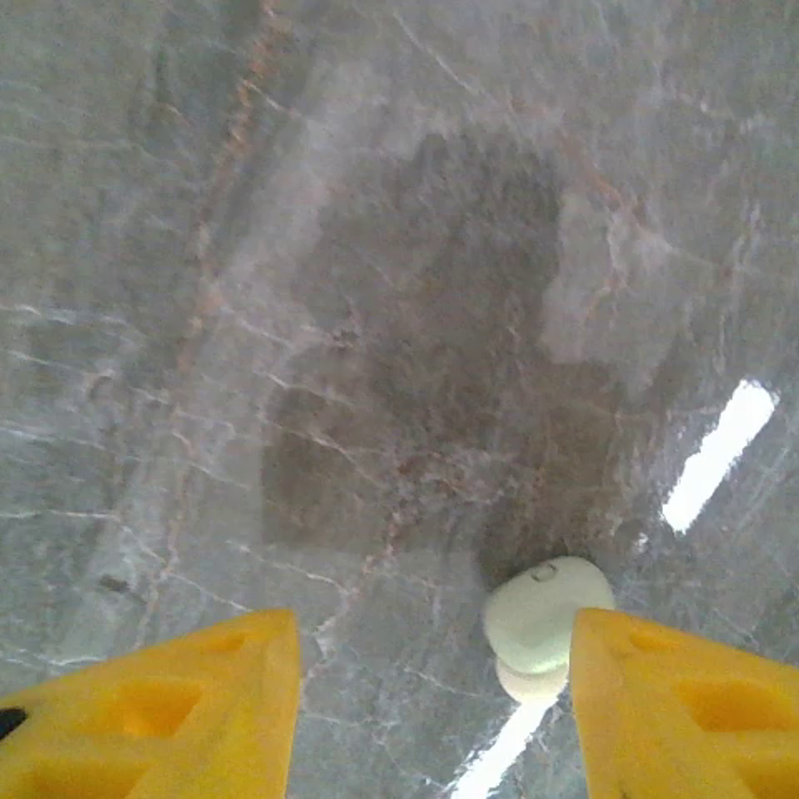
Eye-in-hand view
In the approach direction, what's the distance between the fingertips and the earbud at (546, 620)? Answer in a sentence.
To be level with the earbud at (546, 620), the gripper must still advance 0.8 centimeters.

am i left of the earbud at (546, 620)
yes

